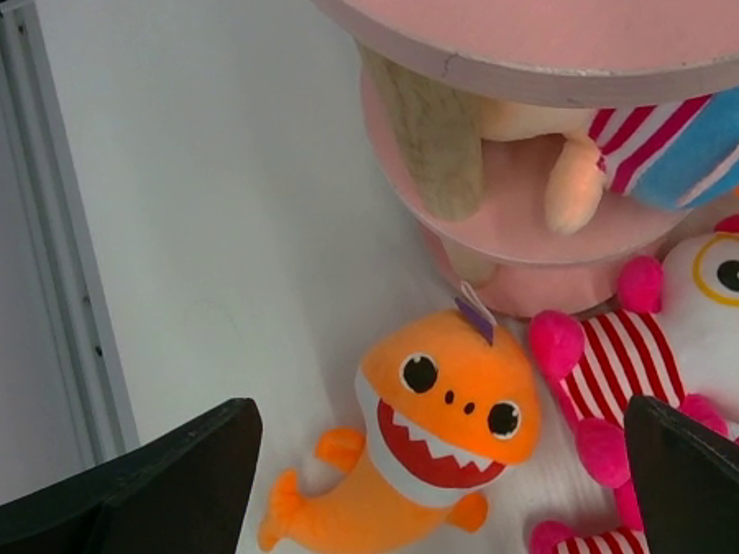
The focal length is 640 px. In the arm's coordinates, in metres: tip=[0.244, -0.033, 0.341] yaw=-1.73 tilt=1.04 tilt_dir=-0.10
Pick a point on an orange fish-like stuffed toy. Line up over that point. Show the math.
Orange fish-like stuffed toy: at (447, 388)
Spot straight below the gripper: (486, 430)
Offset right in the picture ≈ -0.022 m
Offset up in the picture ≈ 0.024 m
Picture right, in the arm's axes = (cos(yaw), sin(yaw)) = (cos(-1.73), sin(-1.73)) = (-0.159, -0.987)
Picture up, in the arm's axes = (-sin(yaw), cos(yaw)) = (0.987, -0.159)
Move = offset right · picture right + offset up · picture up = -0.022 · (-0.159, -0.987) + 0.024 · (0.987, -0.159) = (0.027, 0.018) m
Goal = tip + move = (0.244, -0.033) + (0.027, 0.018) = (0.271, -0.015) m
Length of the move = √(0.027² + 0.018²) = 0.032 m
Lined up before the move (within 0.02 m)? 0.032 ≥ 0.02, so no
